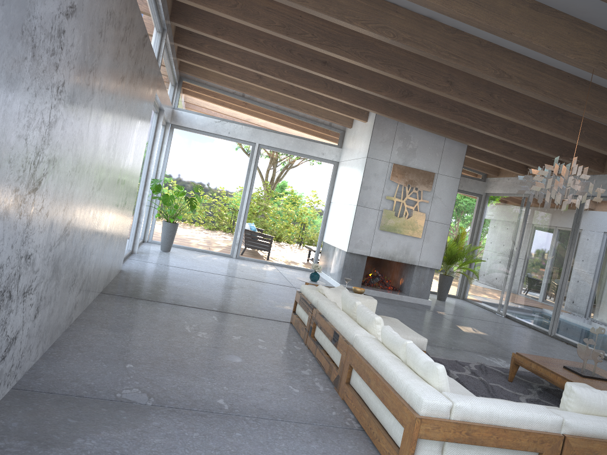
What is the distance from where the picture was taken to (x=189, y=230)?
1190 centimetres

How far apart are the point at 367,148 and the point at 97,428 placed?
8304 millimetres

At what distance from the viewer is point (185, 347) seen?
4.75m

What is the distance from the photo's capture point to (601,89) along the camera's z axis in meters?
6.58

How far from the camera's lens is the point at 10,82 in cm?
228

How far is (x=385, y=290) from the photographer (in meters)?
10.9

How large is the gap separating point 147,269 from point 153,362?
14.0 feet

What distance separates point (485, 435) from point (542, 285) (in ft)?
27.7

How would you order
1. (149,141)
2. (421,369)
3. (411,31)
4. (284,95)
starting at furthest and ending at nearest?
(284,95) > (149,141) > (411,31) > (421,369)

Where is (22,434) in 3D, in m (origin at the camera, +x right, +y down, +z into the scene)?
(-1.46, 1.08, 2.73)

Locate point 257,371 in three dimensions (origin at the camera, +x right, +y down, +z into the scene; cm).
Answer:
(-39, 123, 451)

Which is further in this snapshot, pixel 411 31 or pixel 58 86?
pixel 411 31

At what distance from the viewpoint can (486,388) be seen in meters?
5.41

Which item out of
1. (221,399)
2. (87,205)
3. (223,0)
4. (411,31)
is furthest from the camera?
(223,0)

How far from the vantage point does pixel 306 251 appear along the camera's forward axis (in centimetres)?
1246

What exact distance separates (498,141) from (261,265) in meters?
5.59

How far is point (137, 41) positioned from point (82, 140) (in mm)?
1965

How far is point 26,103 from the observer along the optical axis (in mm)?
2524

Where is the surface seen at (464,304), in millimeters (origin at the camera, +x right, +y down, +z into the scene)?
(3744, 1799, 12228)

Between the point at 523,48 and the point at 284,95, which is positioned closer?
the point at 523,48

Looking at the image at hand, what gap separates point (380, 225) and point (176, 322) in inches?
229

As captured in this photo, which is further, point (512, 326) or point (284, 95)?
point (284, 95)

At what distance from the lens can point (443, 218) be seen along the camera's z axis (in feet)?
35.3
